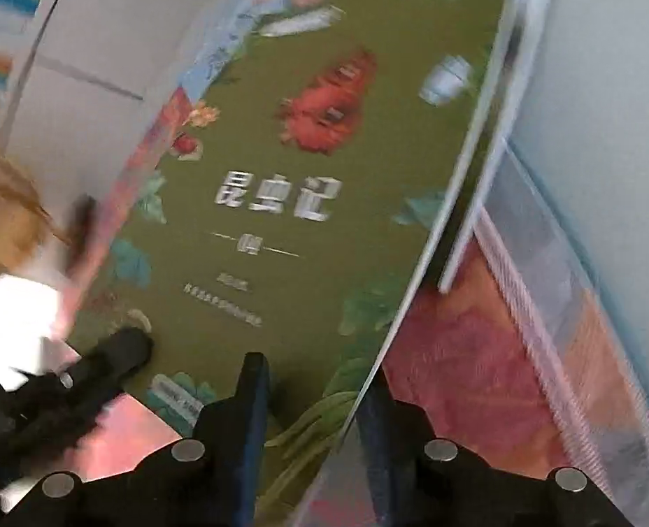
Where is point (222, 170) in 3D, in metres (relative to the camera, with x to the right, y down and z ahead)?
(-0.045, -0.042, 0.186)

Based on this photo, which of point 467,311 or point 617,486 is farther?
point 467,311

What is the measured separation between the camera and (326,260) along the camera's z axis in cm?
14.0

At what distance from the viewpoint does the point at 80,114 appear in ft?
1.677

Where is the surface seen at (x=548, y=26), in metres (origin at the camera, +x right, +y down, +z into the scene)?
(0.092, -0.095, 0.138)

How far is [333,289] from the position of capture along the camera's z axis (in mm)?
134

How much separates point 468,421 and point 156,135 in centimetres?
40.4

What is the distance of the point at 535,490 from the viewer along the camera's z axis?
70 mm

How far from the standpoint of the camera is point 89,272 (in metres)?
0.466

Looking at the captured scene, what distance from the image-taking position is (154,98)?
18.61 inches

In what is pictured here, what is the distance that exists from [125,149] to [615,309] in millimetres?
557

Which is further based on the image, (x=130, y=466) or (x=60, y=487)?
(x=130, y=466)

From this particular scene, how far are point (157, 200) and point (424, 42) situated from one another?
0.141 metres

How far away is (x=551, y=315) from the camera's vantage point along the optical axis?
0.392ft

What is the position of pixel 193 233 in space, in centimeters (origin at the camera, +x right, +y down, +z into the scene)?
(-5.6, -1.3, 17.8)

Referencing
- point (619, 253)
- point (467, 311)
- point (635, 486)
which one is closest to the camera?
point (635, 486)

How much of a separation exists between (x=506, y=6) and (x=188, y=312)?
175mm

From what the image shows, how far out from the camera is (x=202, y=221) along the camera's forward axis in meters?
0.179

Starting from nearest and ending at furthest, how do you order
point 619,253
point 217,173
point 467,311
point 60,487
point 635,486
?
point 60,487 → point 635,486 → point 619,253 → point 467,311 → point 217,173

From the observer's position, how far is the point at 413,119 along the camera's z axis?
143 mm

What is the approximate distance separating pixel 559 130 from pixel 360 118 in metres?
0.075

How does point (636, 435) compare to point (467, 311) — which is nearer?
point (636, 435)

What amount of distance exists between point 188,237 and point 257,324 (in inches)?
2.31
